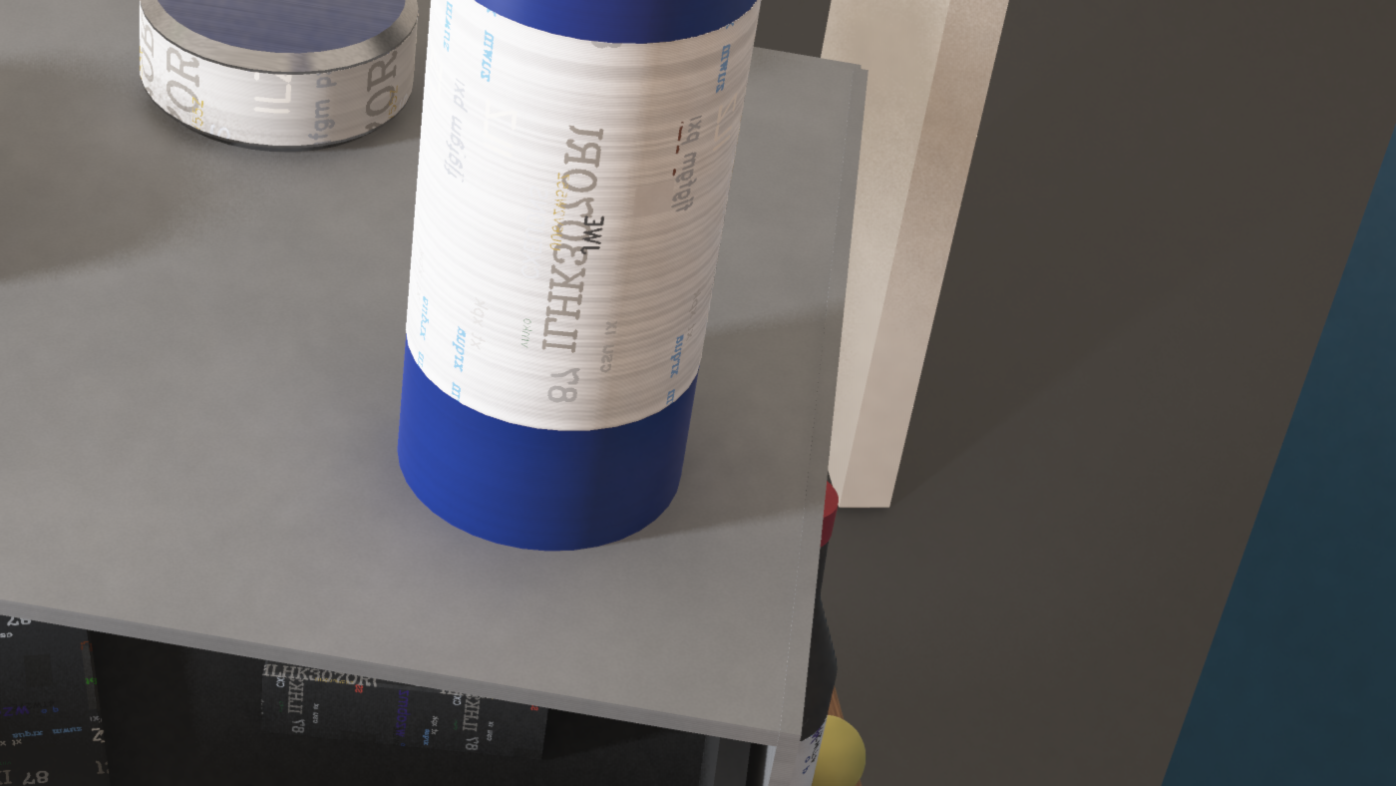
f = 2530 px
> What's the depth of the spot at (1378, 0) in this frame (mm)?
3548mm
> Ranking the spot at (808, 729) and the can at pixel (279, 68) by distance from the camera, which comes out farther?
the spot at (808, 729)
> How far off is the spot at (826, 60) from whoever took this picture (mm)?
860mm
